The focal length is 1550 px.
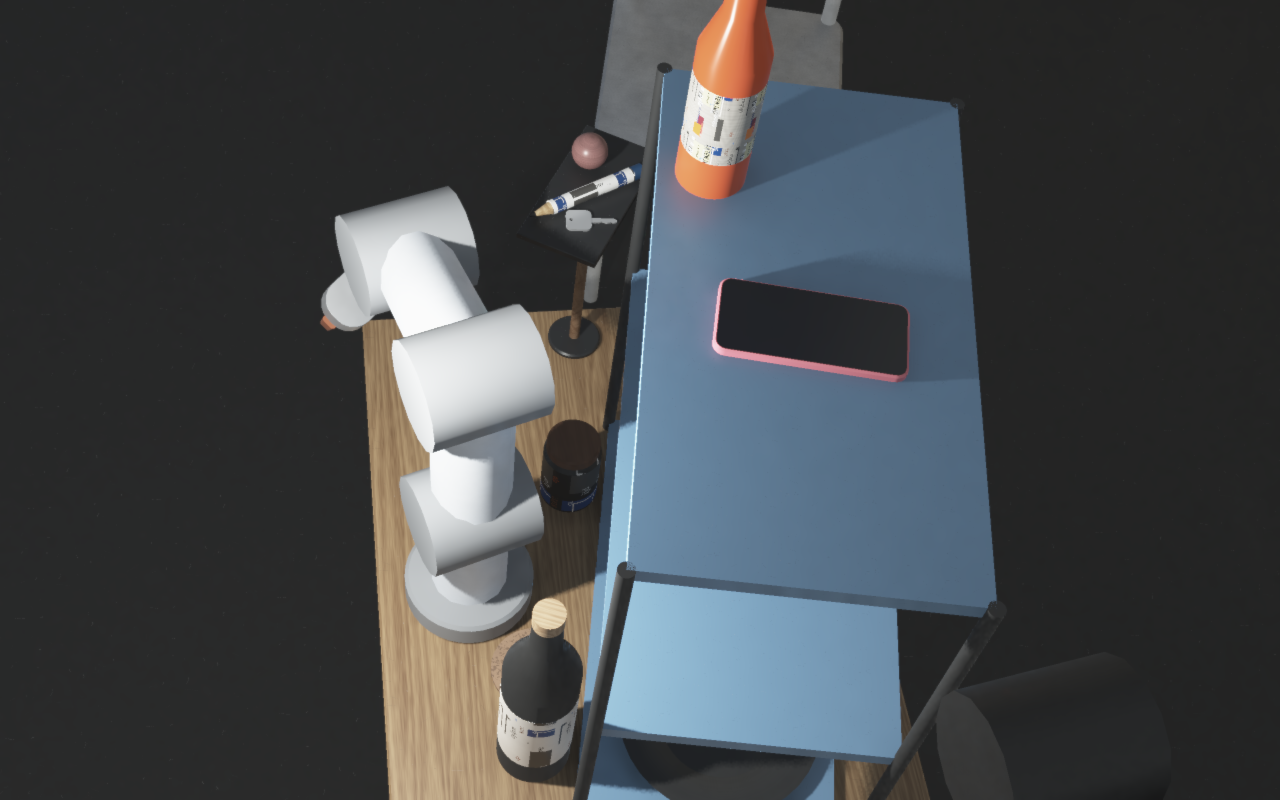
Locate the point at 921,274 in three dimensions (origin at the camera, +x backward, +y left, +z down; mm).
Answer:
(-1267, -229, -102)

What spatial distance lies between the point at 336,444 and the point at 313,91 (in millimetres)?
912

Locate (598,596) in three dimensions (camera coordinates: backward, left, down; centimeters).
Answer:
(-169.2, 4.5, 21.4)

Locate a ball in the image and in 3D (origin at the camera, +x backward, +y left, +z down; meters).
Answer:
[589, 150], at (-1.677, 0.054, -0.269)

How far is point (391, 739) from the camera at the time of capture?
159.1 centimetres

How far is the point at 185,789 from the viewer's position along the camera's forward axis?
8.061 ft

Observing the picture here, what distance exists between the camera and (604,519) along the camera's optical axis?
174.8 centimetres

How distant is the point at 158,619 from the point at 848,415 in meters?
1.771

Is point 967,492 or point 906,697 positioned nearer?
point 967,492

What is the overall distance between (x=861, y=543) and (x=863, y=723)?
0.285m

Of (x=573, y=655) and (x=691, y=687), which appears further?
(x=573, y=655)

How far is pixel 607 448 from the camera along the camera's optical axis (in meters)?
1.803

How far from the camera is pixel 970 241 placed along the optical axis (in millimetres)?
3303

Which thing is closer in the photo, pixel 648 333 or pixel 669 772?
pixel 648 333

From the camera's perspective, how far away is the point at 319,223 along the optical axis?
3.144 metres

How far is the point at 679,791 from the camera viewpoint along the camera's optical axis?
1.560 meters

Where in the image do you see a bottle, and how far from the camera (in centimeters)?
[539, 697], 142.2 centimeters

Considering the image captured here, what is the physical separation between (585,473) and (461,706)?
282mm

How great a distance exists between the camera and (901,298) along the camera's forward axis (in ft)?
4.101
